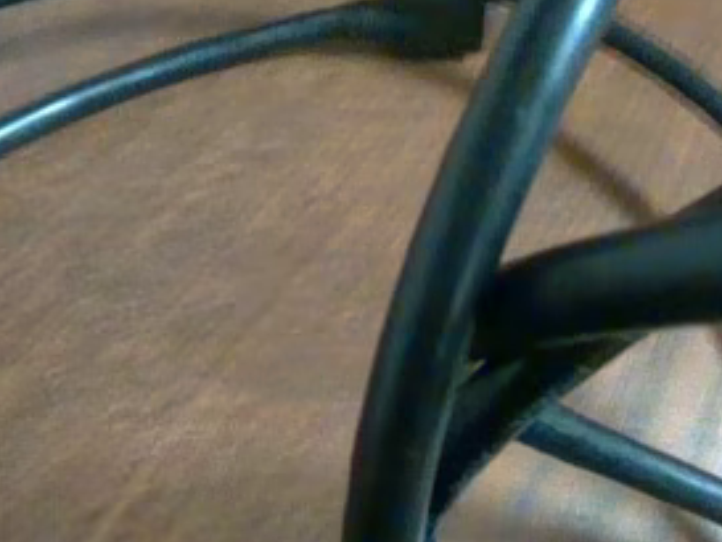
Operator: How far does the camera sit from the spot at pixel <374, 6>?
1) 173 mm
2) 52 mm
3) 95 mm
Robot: 1)
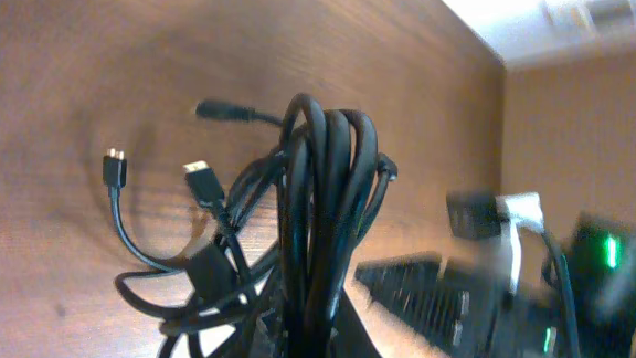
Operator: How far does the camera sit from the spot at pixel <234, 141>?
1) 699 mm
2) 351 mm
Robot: 2)
